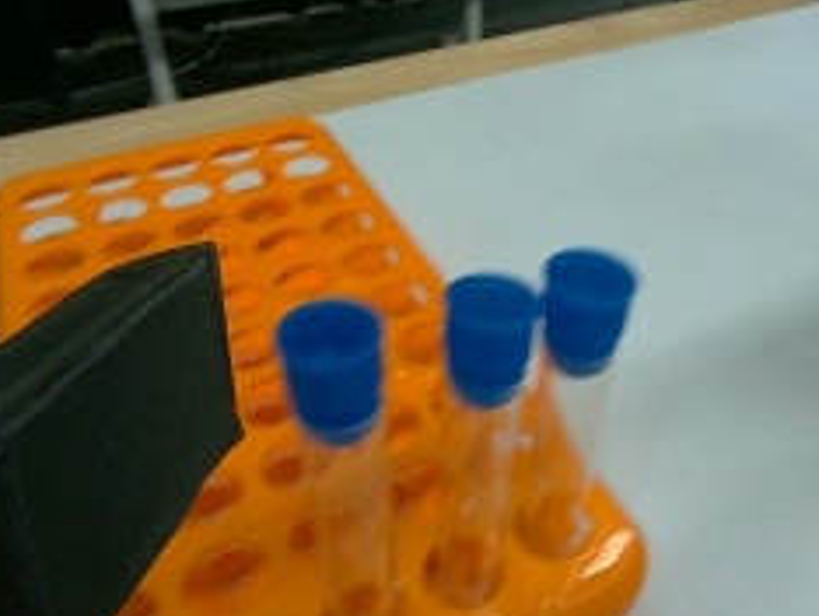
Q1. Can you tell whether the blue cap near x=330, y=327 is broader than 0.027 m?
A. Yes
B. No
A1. B

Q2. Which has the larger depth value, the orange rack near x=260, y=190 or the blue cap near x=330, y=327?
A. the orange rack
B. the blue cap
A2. A

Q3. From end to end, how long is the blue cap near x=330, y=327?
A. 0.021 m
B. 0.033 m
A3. A

